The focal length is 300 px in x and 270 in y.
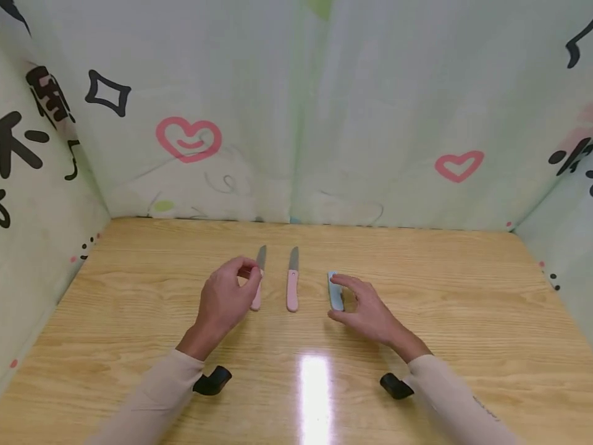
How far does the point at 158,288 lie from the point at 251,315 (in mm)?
203

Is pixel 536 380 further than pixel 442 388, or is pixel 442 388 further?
pixel 536 380

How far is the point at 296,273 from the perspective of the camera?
640mm

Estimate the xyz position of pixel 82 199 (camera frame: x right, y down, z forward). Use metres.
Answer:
(-0.443, -0.054, 0.596)

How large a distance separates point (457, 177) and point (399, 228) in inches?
7.29

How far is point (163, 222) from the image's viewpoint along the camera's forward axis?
2.382ft

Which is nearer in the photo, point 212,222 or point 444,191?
point 444,191

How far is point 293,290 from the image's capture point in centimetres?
61.3

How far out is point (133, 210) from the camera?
2.322 feet

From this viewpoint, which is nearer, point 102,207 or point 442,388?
point 442,388

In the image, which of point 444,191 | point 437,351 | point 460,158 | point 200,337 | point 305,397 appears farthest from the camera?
point 444,191

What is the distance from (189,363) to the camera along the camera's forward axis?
365mm

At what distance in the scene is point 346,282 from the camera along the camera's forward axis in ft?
1.792

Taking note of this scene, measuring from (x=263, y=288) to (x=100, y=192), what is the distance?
43.7 centimetres

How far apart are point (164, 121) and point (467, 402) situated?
667 mm

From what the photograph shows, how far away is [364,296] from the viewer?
51.2 centimetres

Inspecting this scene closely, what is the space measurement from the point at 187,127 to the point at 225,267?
318 millimetres

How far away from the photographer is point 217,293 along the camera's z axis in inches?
16.34

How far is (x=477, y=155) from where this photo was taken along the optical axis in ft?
1.949

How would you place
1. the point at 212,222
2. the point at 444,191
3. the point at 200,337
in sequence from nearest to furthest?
the point at 200,337 → the point at 444,191 → the point at 212,222

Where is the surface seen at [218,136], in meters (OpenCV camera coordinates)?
(-0.154, -0.187, 0.581)

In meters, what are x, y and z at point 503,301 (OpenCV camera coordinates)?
(0.410, 0.174, 0.625)

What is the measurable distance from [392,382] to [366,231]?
37.7 cm
